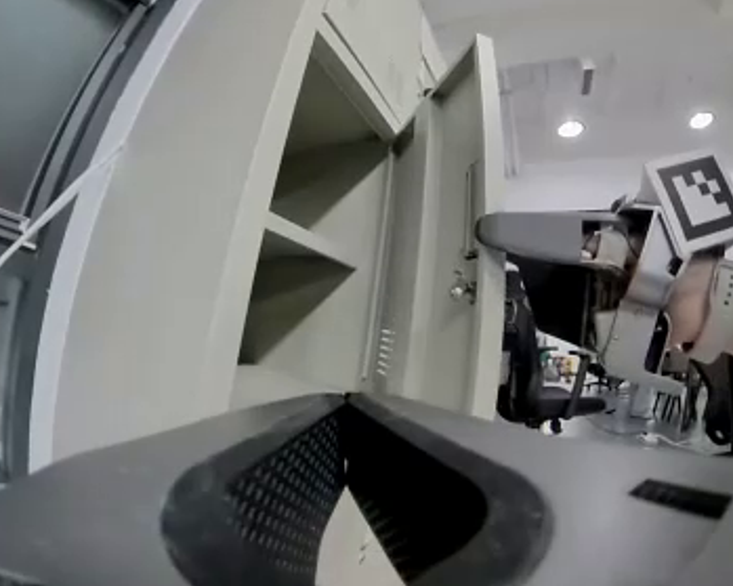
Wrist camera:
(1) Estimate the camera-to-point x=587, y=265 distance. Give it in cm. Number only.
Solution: 19.9
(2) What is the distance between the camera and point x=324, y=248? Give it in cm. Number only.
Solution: 43.5
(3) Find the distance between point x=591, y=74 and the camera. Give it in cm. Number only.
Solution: 358.4
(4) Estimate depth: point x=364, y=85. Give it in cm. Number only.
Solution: 39.1
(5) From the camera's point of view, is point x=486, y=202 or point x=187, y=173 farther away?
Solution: point x=187, y=173
